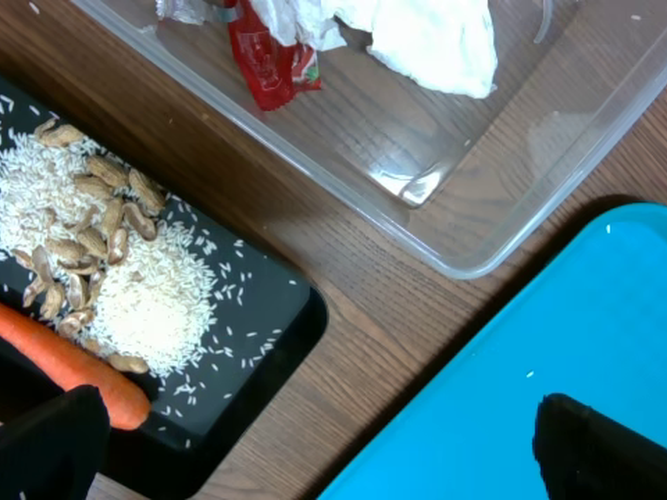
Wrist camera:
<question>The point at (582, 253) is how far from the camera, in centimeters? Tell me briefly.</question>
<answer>30.8 cm from the camera.</answer>
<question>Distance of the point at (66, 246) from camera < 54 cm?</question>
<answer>yes</answer>
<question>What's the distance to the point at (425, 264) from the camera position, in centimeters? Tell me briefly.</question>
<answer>30.8 cm from the camera.</answer>
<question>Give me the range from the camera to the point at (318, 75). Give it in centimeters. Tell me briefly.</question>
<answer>Depth: 26.5 cm.</answer>
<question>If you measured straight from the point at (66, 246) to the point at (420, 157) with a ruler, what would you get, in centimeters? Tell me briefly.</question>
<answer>Estimated: 22.8 cm.</answer>
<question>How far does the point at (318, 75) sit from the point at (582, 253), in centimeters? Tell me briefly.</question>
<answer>Somewhere around 21.0 cm.</answer>
